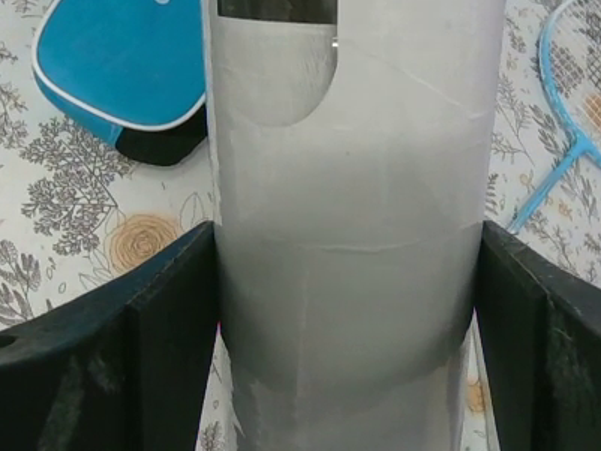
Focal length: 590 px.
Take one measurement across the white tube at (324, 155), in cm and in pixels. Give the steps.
True size ≈ 5.4 cm
Opposite edges: (213, 155), (487, 155)
Apparent size = 487 − 213 = 274 px
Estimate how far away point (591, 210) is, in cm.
48.5
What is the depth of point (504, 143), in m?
0.472
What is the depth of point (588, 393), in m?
0.074
